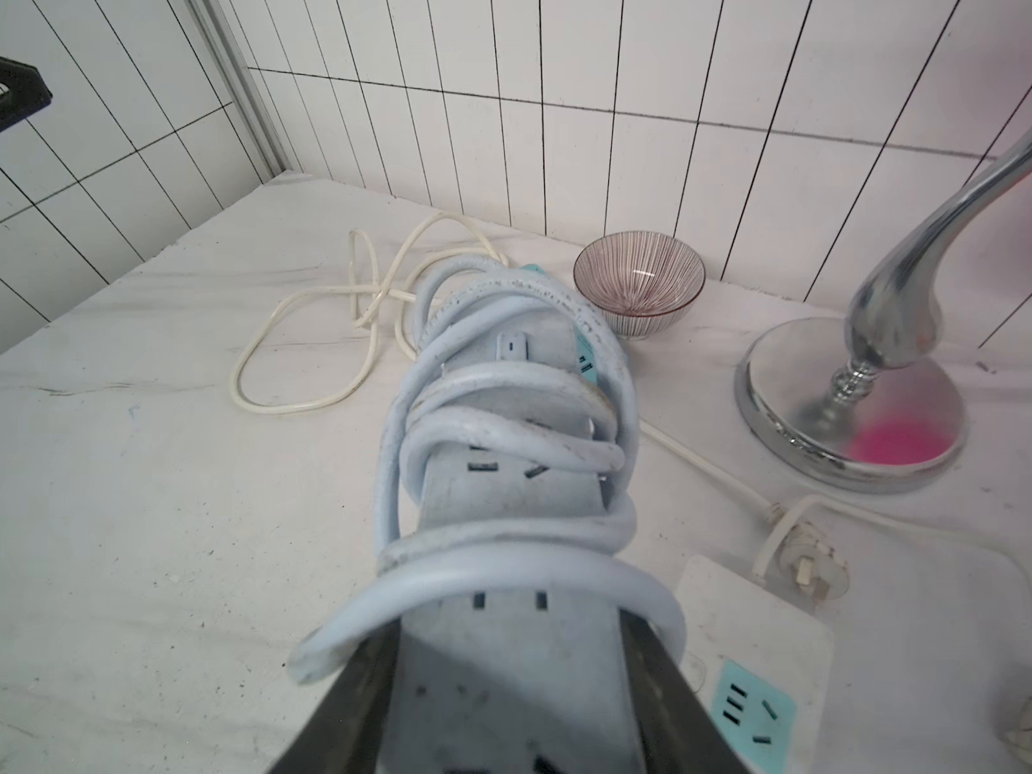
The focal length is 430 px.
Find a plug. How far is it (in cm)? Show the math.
Position in the image: (809, 562)
Opposite edges: (796, 584), (831, 547)
Apparent span = √((831 - 796)² + (584 - 547)²) = 51 px
Physical span ≈ 3.0 cm
Distance from the camera = focal length · physical span / apparent span = 430 · 3.0 / 51 = 25.3 cm
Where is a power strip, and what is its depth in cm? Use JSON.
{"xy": [758, 659], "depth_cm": 23.4}
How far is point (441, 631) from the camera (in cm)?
7.6
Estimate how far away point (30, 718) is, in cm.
27.6
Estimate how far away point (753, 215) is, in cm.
39.7
